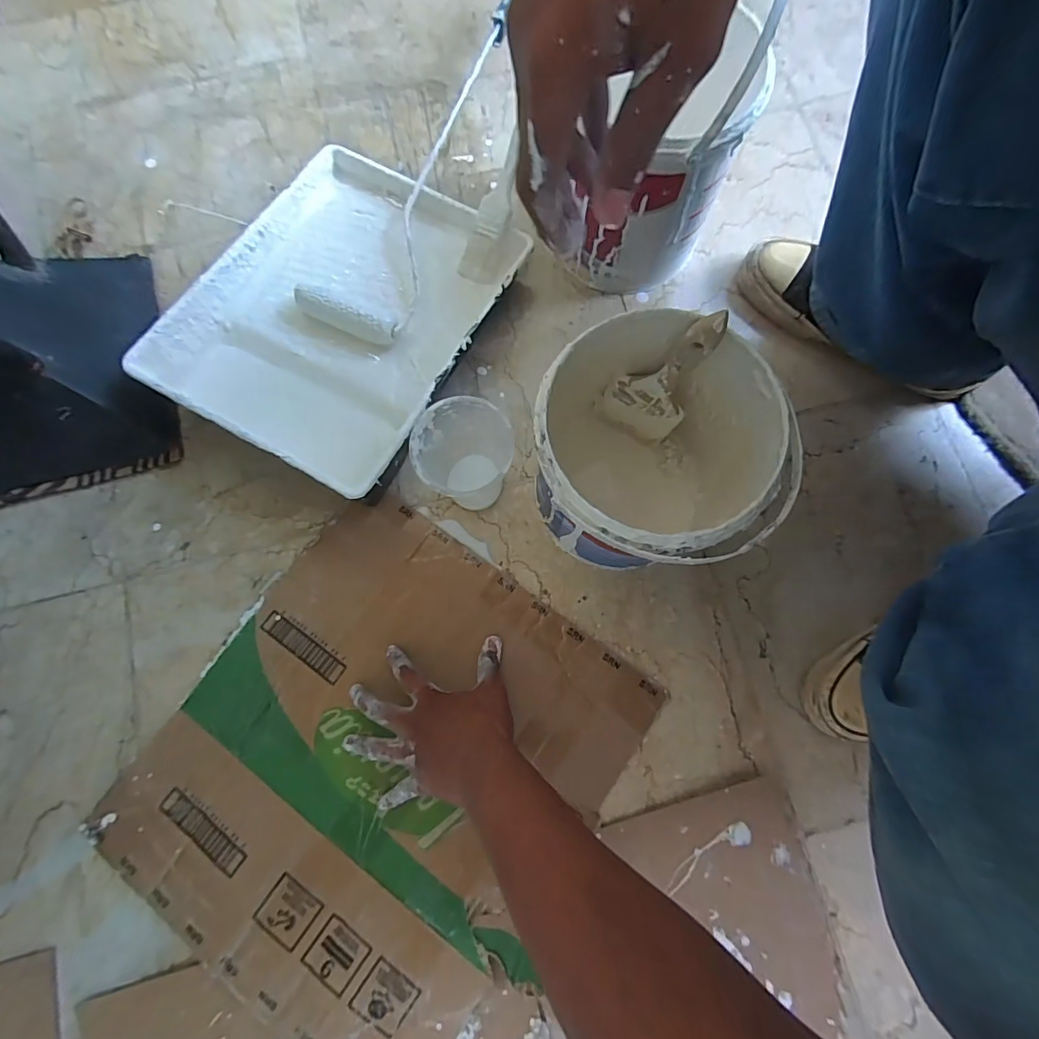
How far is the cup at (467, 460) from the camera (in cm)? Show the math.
Edges: (466, 395), (466, 510)
True size parallel to the image plane ~ 11.2 cm
Apparent size = 510 - 395 = 115 px
Focal length ~ 490 px
Depth = focal length * true size / apparent size = 490 * 11.2 / 115 = 47.7 cm
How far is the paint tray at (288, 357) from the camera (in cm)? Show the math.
Edges: (408, 177), (236, 437)
True size parallel to the image plane ~ 33.8 cm
Apparent size = sqrt((408 - 236)**2 + (437 - 177)**2) = 312 px
Depth = focal length * true size / apparent size = 490 * 33.8 / 312 = 53.1 cm
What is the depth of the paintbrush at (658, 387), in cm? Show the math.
Edges: (599, 409), (729, 312)
True size parallel to the image plane ~ 14.3 cm
Apparent size = sqrt((729 - 599)**2 + (409 - 312)**2) = 162 px
Depth = focal length * true size / apparent size = 490 * 14.3 / 162 = 43.3 cm
